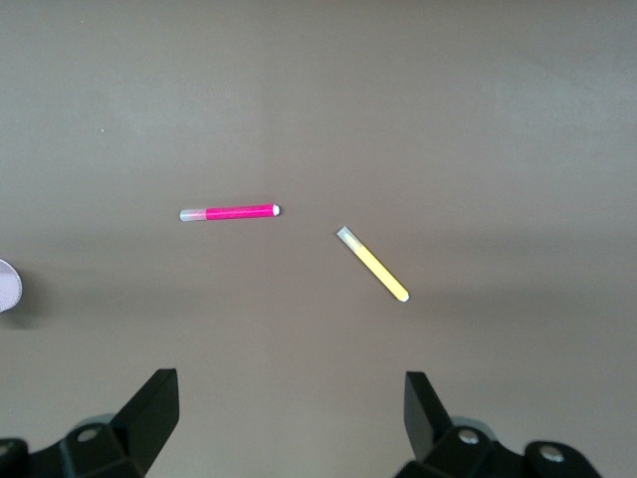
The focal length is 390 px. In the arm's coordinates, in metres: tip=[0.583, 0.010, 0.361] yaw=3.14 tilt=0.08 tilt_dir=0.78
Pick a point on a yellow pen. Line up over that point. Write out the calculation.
Yellow pen: pixel (345, 234)
Where the gripper would land: (326, 237)
Error right in the picture ≈ 0.027 m
Error up in the picture ≈ 0.004 m
Picture right, in the arm's axes = (cos(yaw), sin(yaw)) = (cos(3.14), sin(3.14)) = (-1.000, 0.002)
Picture up, in the arm's axes = (-sin(yaw), cos(yaw)) = (-0.002, -1.000)
Move = error right × picture right + error up × picture up = 0.027 × (-1.000, 0.002) + 0.004 × (-0.002, -1.000) = (-0.027, -0.004) m
New position = tip + move = (0.583, 0.010) + (-0.027, -0.004) = (0.556, 0.006) m
Distance to move = √((-0.027)² + (-0.004)²) = 0.027 m
Lined up to begin with (within 0.02 m)? 0.027 ≥ 0.02, so no
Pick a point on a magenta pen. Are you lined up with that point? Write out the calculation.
Magenta pen: pixel (262, 209)
Where the gripper would land: (326, 237)
Error right in the picture ≈ -0.084 m
Error up in the picture ≈ 0.039 m
Picture right, in the arm's axes = (cos(yaw), sin(yaw)) = (cos(3.14), sin(3.14)) = (-1.000, 0.002)
Picture up, in the arm's axes = (-sin(yaw), cos(yaw)) = (-0.002, -1.000)
Move = error right × picture right + error up × picture up = -0.084 × (-1.000, 0.002) + 0.039 × (-0.002, -1.000) = (0.084, -0.039) m
New position = tip + move = (0.583, 0.010) + (0.084, -0.039) = (0.667, -0.029) m
Distance to move = √(0.084² + (-0.039)²) = 0.093 m
Lined up (within 0.02 m)? 0.093 ≥ 0.02, so no
